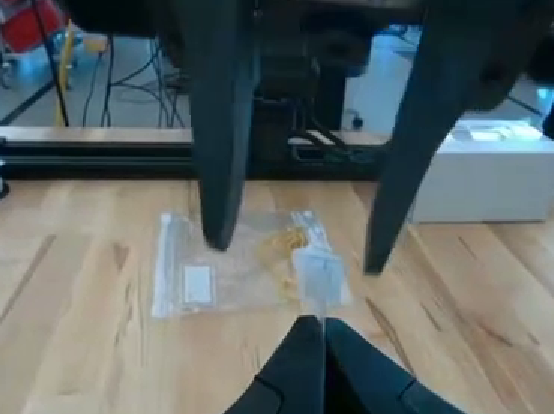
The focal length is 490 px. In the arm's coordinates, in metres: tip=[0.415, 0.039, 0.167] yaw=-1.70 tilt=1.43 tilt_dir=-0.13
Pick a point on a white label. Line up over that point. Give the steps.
White label: pixel (200, 296)
Going straight down, the gripper lands: below the image
Error right in the image ≈ -0.070 m
Error up in the image ≈ 0.238 m
Image right, in the arm's axes = (cos(yaw), sin(yaw)) = (cos(-1.70), sin(-1.70)) = (-0.129, -0.992)
Image up, in the arm's axes = (-sin(yaw), cos(yaw)) = (0.992, -0.129)
Move = error right × image right + error up × image up = -0.070 × (-0.129, -0.992) + 0.238 × (0.992, -0.129) = (0.245, 0.039) m
Goal = tip + move = (0.415, 0.039) + (0.245, 0.039) = (0.660, 0.078) m
Distance to move = √(0.245² + 0.039²) = 0.248 m
Lined up before the move (within 0.02 m)? 0.248 ≥ 0.02, so no
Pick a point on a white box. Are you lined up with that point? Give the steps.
White box: pixel (496, 170)
Going straight down, the gripper lands: below the image
Error right in the image ≈ 0.209 m
Error up in the image ≈ 0.386 m
Image right, in the arm's axes = (cos(yaw), sin(yaw)) = (cos(-1.70), sin(-1.70)) = (-0.129, -0.992)
Image up, in the arm's axes = (-sin(yaw), cos(yaw)) = (0.992, -0.129)
Move = error right × image right + error up × image up = 0.209 × (-0.129, -0.992) + 0.386 × (0.992, -0.129) = (0.356, -0.257) m
Goal = tip + move = (0.415, 0.039) + (0.356, -0.257) = (0.771, -0.218) m
Distance to move = √(0.356² + (-0.257)²) = 0.439 m
Lined up (within 0.02 m)? 0.439 ≥ 0.02, so no
